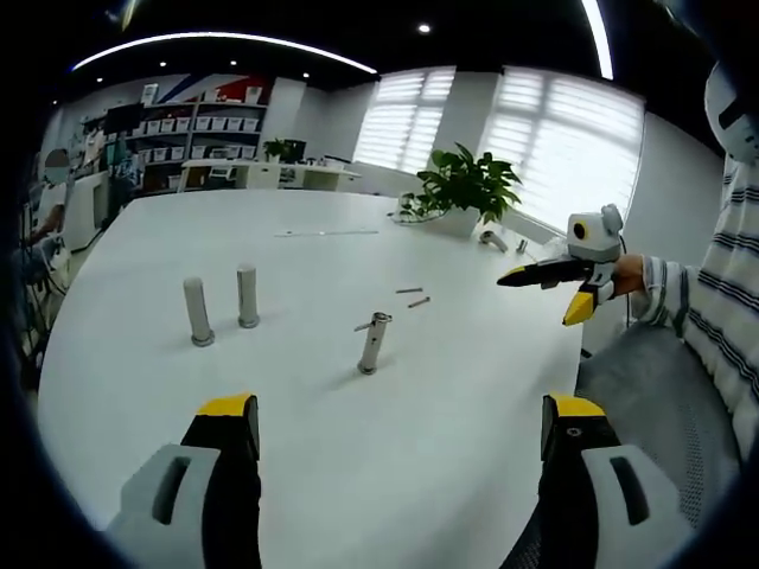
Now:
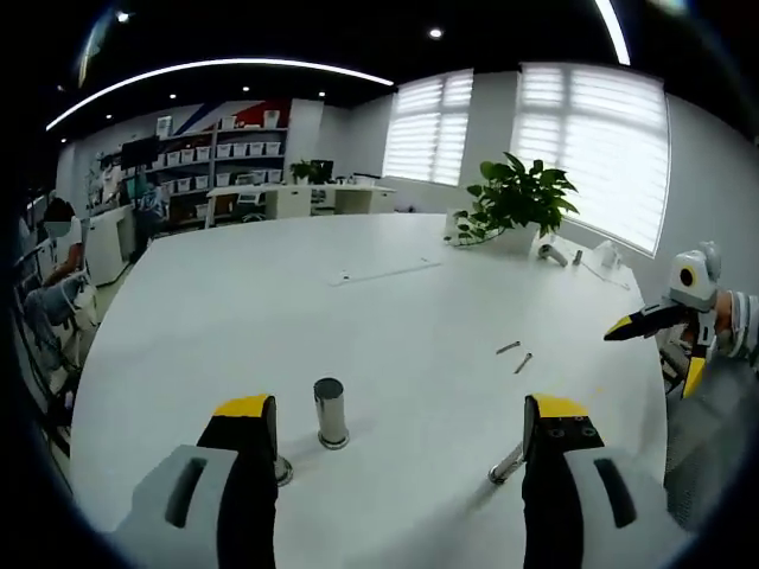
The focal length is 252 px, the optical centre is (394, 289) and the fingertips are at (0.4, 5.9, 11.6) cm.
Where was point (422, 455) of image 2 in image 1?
[309, 341]
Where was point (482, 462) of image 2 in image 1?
[355, 356]
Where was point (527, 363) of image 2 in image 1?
[423, 303]
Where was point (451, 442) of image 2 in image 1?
[334, 338]
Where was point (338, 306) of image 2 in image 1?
[277, 249]
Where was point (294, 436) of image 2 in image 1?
[220, 317]
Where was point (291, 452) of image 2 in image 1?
[216, 327]
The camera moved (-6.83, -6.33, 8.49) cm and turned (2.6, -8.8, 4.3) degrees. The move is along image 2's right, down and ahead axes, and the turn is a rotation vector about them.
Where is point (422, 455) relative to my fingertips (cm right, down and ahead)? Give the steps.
In image 1: (309, 341)
Lens distortion: too large to triangulate
Depth by eye ≈ 16.8 cm
Right of the camera ≈ 2.2 cm
Down from the camera ≈ 13.3 cm
Offset = (right, down, depth) - fingertips = (2.2, 13.3, 16.8) - (0.4, 5.9, 11.6) = (1.8, 7.4, 5.2) cm
Between the fingers? no
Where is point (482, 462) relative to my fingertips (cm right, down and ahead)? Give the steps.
In image 1: (355, 356)
Lens distortion: too large to triangulate
Depth by eye ≈ 16.2 cm
Right of the camera ≈ 7.2 cm
Down from the camera ≈ 14.3 cm
Offset = (right, down, depth) - fingertips = (7.2, 14.3, 16.2) - (0.4, 5.9, 11.6) = (6.8, 8.4, 4.6) cm
Between the fingers? no
